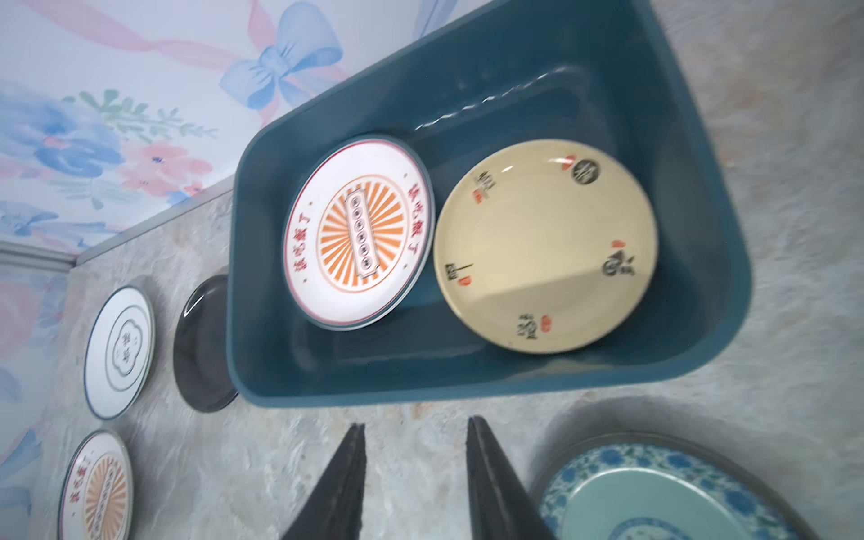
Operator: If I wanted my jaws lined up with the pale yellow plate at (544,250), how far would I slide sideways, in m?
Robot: Probably 0.101 m right.
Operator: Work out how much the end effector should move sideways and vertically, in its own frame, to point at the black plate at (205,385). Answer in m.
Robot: The gripper should go 0.257 m left and 0.196 m down.
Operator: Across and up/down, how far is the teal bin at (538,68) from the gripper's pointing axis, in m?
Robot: The in-plane displacement from the gripper axis to the teal bin at (538,68) amounts to 0.102 m right and 0.116 m up.
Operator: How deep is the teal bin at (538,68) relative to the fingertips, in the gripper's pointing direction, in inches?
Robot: Approx. 9.2 in.
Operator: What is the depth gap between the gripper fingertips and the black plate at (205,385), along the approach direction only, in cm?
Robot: Approximately 20.9 cm.
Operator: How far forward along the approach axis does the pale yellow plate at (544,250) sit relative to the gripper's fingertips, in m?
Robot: Around 0.156 m to go.
